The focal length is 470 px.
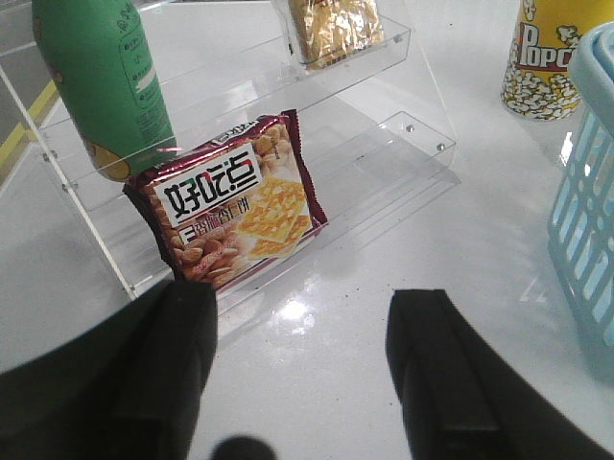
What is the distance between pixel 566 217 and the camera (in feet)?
1.281

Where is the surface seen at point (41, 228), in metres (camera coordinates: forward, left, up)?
(0.468, 0.262, -0.020)

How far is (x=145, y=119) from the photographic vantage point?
33.2 cm

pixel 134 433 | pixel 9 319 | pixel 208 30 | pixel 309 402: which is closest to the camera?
pixel 134 433

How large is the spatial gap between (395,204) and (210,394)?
24.9 cm

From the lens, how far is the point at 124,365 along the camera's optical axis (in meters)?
0.082

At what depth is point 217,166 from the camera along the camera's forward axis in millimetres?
341

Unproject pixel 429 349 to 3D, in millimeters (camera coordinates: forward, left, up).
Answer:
(90, -23, -27)

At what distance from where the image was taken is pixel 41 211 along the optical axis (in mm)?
484

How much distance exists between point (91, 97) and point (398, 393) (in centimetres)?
28.0

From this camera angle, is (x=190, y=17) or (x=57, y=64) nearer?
(x=57, y=64)

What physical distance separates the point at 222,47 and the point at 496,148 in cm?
43.1

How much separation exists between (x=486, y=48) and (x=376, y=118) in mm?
239

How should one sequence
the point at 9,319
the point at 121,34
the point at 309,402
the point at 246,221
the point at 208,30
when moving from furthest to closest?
the point at 208,30, the point at 9,319, the point at 246,221, the point at 309,402, the point at 121,34

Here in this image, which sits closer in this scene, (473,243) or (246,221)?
(246,221)

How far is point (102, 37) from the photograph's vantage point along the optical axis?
0.285 m

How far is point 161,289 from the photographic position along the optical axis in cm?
10.8

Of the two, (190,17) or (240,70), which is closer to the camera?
(240,70)

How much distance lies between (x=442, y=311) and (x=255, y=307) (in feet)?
1.021

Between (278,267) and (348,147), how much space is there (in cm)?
18.7

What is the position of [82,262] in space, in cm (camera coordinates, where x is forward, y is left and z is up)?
(43.8, 20.8, -4.9)

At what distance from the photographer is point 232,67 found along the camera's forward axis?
678 millimetres

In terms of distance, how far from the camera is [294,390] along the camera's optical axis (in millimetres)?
350
